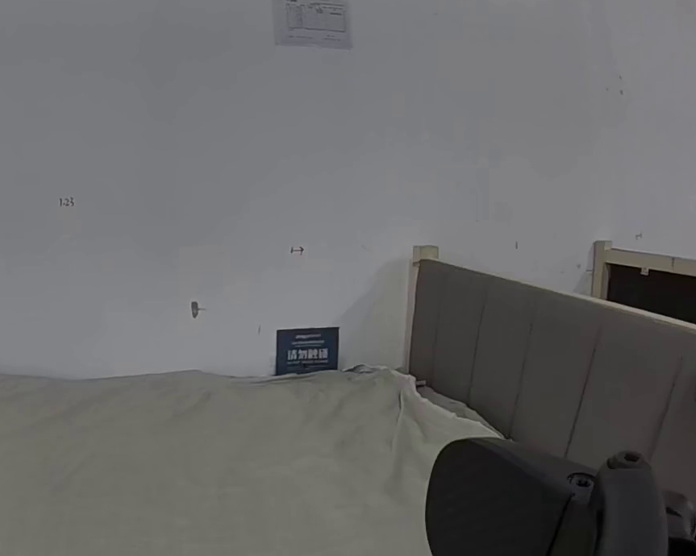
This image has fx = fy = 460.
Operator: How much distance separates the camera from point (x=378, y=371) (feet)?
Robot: approx. 4.1 ft
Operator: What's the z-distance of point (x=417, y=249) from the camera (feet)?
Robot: approx. 4.2 ft
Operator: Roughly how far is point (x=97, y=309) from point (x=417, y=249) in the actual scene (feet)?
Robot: approx. 2.9 ft
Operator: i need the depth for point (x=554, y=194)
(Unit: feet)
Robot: approx. 5.0 ft
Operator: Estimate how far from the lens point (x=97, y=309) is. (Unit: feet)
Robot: approx. 3.5 ft
